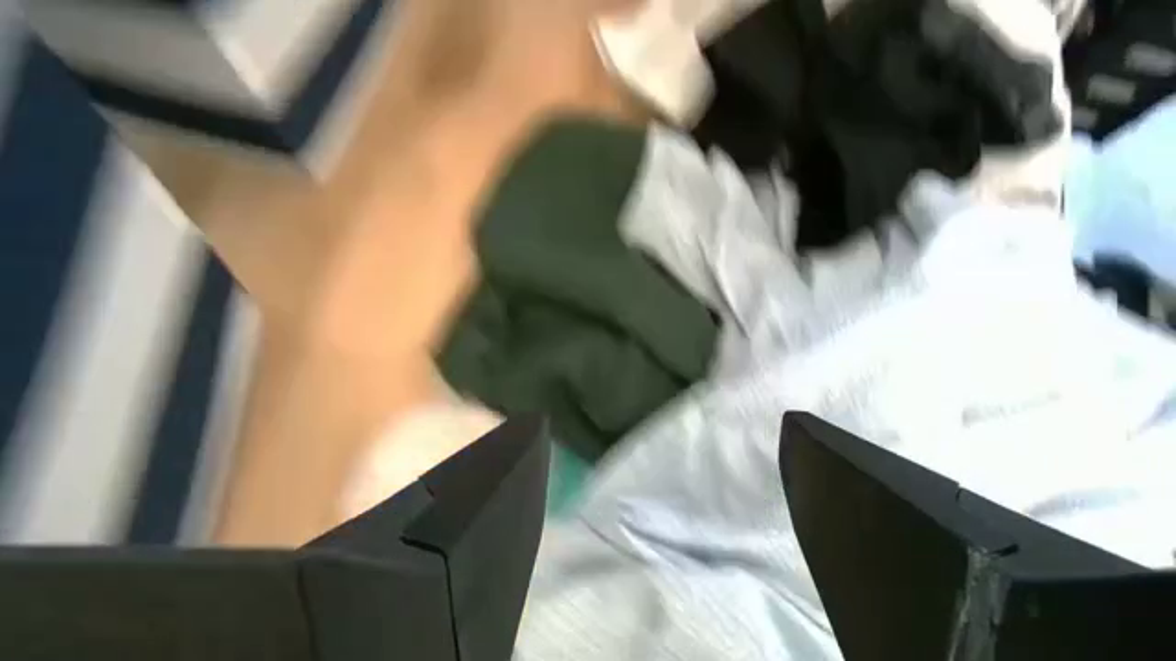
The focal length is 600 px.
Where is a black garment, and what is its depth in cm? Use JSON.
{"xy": [868, 98], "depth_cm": 35.9}
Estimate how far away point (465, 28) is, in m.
0.46
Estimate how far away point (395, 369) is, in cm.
37.0
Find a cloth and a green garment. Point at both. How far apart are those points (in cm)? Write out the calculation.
Cloth: at (932, 338), depth ≈ 26.2 cm
Green garment: at (581, 338), depth ≈ 31.3 cm
Gap across the image ≈ 15.7 cm
Depth gap = 31.3 - 26.2 = 5.1 cm
Distance = √(gap across the image² + depth gap²) = √(15.7² + 5.1²) = 16.5 cm
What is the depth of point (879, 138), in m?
0.35
